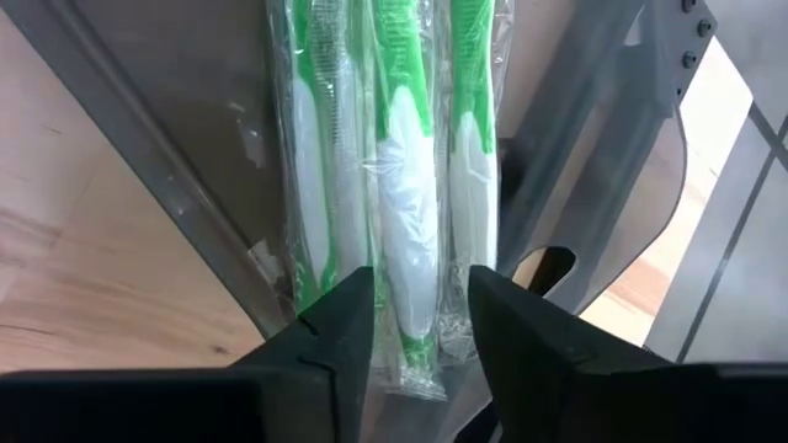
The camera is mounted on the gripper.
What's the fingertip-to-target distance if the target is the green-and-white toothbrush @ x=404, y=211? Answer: 2.5 cm.
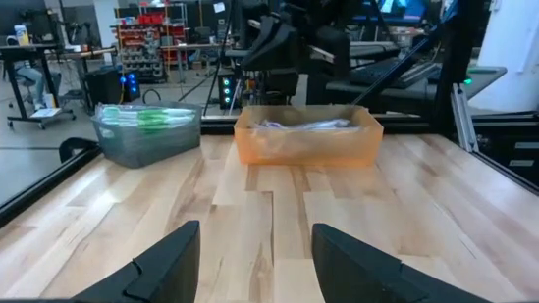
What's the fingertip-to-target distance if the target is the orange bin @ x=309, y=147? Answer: 31.2 cm.
